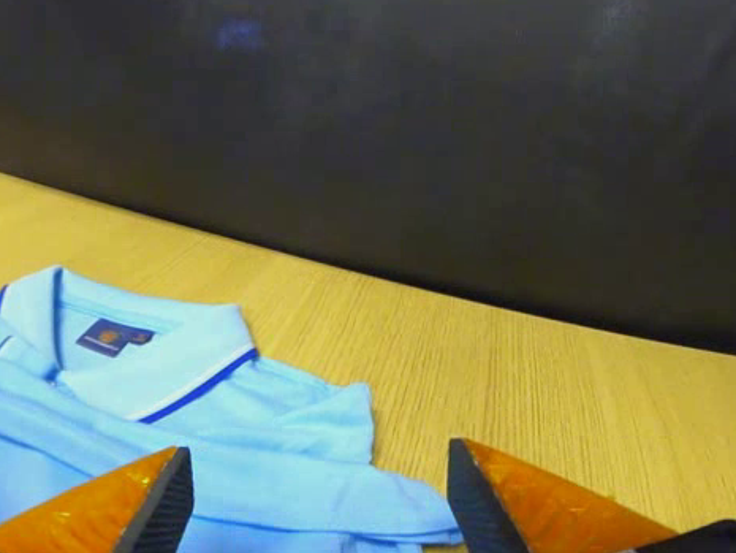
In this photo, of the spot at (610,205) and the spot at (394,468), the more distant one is the spot at (610,205).
